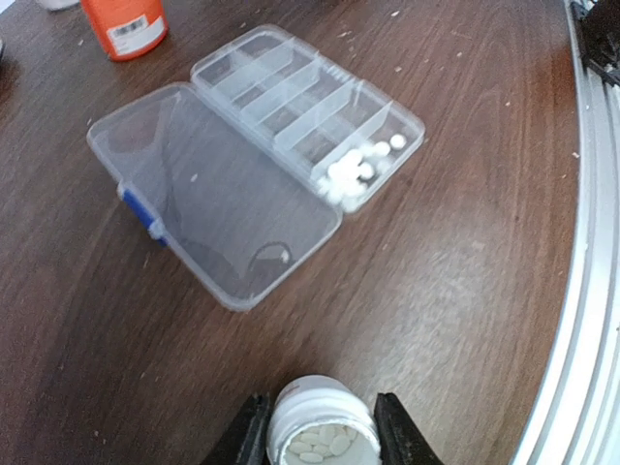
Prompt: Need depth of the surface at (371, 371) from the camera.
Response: 13.7 cm

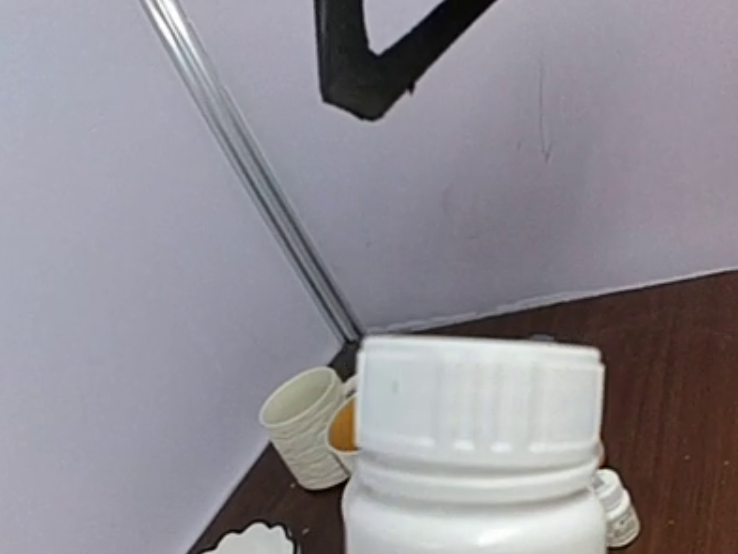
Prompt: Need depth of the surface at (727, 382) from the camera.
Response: 43.3 cm

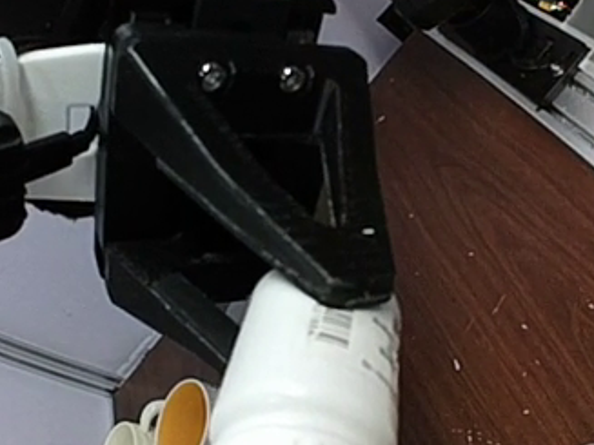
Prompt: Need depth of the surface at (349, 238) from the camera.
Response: 11.4 cm

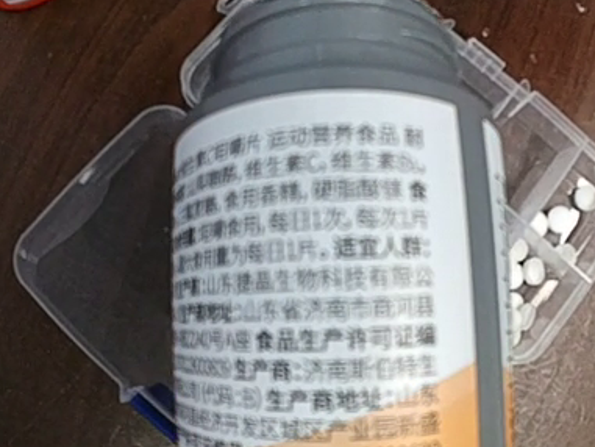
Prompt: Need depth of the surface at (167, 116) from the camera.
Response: 15.7 cm

